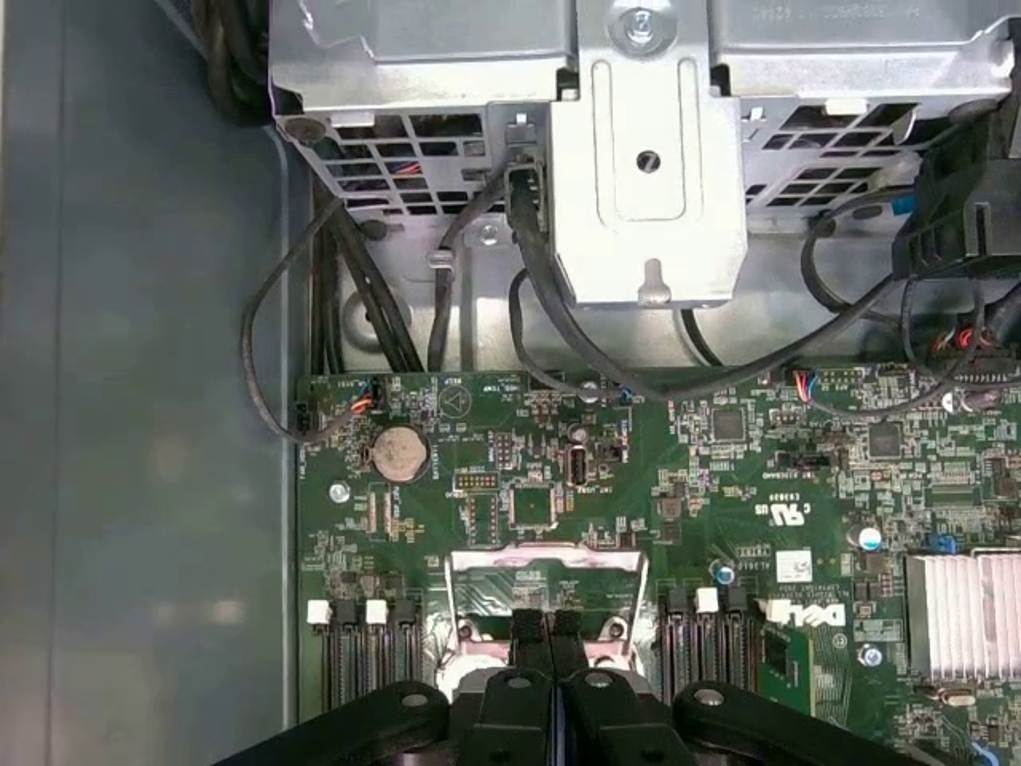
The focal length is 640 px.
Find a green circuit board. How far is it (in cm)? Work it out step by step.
Pixel: (756, 485)
Opposite edges: (297, 517), (903, 568)
Size in pixels = sqrt((903 - 297)**2 + (568 - 517)**2) = 608 px
Real size ~ 22.6 cm
Distance from the camera = focal length * real size / size in pixels = 640 * 22.6 / 608 = 23.8 cm
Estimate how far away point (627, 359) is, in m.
0.252
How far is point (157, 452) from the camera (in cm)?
15.2
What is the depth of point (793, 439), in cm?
23.6
